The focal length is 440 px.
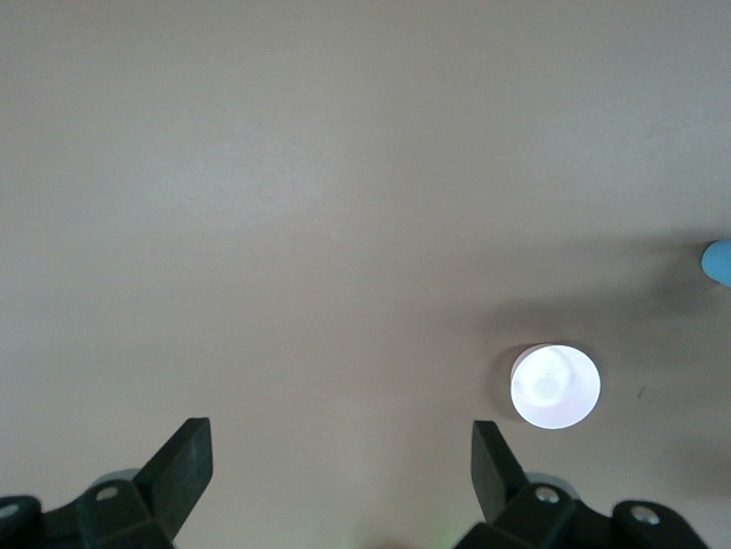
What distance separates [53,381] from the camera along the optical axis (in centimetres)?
67.1

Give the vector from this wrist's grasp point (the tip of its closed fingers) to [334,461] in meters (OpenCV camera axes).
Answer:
(-0.043, 0.214, 0.506)

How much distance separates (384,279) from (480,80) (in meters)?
0.291

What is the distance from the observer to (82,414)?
67.8cm

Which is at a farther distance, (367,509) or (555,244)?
(367,509)

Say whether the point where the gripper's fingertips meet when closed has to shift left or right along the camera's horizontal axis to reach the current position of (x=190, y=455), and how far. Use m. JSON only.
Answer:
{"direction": "left", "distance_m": 0.044}

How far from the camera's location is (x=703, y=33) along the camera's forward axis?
552mm

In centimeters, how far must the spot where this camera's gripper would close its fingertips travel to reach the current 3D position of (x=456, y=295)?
47.7

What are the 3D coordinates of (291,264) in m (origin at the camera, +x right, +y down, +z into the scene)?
(-0.109, -0.021, 0.625)

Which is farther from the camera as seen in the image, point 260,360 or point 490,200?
point 260,360

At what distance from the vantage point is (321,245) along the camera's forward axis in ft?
2.029

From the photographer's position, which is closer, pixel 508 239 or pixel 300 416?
pixel 508 239

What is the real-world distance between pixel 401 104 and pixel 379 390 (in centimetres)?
39.9

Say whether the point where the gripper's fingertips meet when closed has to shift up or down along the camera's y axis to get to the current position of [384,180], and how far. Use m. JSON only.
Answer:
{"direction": "up", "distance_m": 0.196}

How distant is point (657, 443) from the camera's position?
641mm

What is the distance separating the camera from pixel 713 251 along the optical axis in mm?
572

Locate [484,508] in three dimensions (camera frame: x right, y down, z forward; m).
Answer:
(0.035, 0.070, 0.135)

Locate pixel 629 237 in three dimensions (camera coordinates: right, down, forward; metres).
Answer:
(0.354, -0.057, 0.596)

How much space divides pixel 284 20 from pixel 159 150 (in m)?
0.243

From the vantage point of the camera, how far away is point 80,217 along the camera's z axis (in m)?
0.628

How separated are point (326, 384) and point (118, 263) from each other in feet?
1.145

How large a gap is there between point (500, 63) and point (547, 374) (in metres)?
0.425

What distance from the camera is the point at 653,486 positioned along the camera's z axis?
0.652 m

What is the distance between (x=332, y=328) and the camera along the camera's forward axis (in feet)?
2.090

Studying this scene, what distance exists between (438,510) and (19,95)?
846 millimetres
